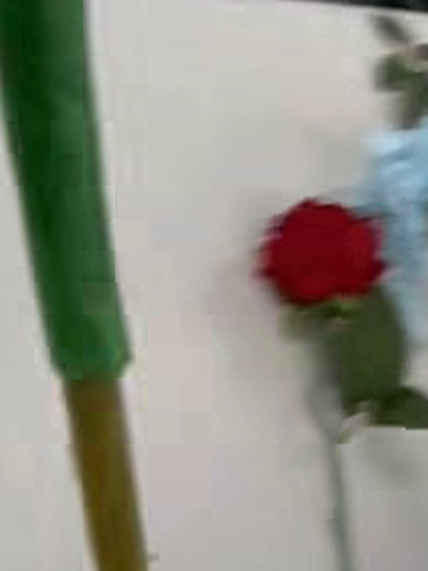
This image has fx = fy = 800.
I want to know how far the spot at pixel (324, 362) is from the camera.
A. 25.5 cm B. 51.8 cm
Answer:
B
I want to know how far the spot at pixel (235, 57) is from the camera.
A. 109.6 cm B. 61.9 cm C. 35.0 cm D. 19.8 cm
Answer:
B
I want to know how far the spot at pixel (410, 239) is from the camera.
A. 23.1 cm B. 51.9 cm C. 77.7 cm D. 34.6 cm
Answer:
B
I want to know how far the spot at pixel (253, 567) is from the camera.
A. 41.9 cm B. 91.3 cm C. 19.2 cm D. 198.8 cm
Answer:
A
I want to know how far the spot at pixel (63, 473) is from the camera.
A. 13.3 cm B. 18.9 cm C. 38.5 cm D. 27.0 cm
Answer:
C
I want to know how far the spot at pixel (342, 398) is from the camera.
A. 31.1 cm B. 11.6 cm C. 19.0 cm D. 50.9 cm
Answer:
D
